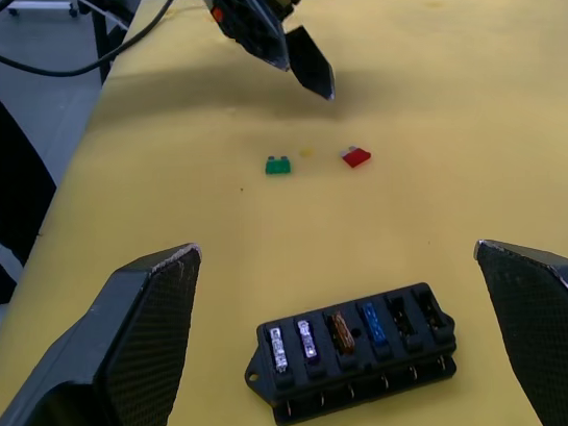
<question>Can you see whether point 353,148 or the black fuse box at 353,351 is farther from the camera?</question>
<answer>point 353,148</answer>
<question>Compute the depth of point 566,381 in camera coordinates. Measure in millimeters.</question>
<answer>roughly 68 millimetres</answer>
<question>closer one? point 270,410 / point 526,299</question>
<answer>point 526,299</answer>
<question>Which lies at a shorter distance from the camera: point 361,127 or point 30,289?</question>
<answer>point 30,289</answer>
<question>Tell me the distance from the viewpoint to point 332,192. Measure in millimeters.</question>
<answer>roughly 286 millimetres</answer>
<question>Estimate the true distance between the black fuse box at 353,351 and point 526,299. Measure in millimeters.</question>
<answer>roughly 116 millimetres</answer>
